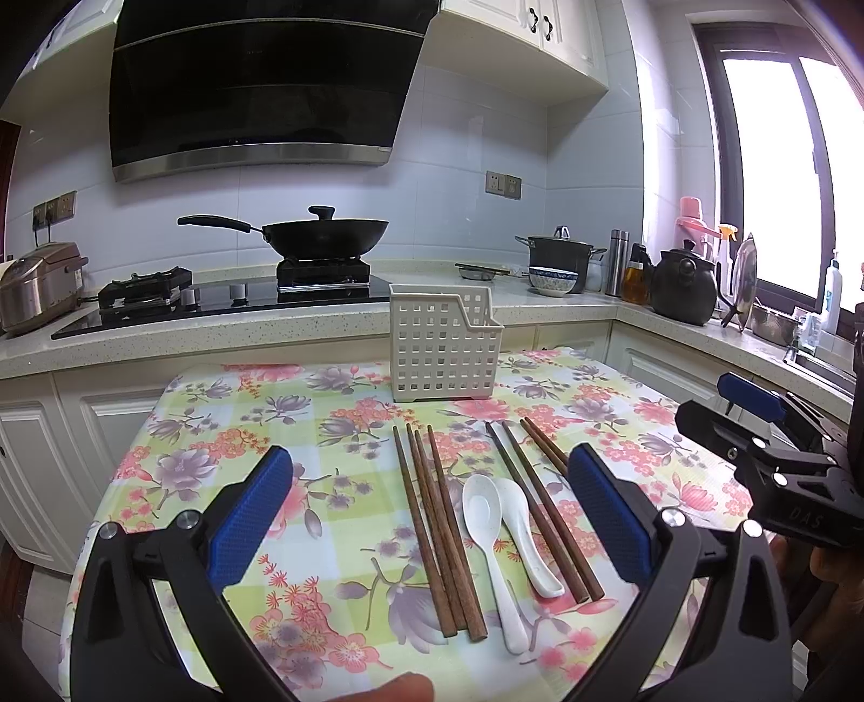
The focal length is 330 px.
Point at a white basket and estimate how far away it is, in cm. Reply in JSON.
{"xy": [445, 335], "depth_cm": 42.4}
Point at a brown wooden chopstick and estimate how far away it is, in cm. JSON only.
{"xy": [553, 542], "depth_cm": 22.3}
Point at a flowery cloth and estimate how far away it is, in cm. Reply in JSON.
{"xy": [331, 600], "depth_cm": 17.0}
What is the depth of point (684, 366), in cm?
64.9
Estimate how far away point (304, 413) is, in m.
0.401
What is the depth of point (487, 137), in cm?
109.6
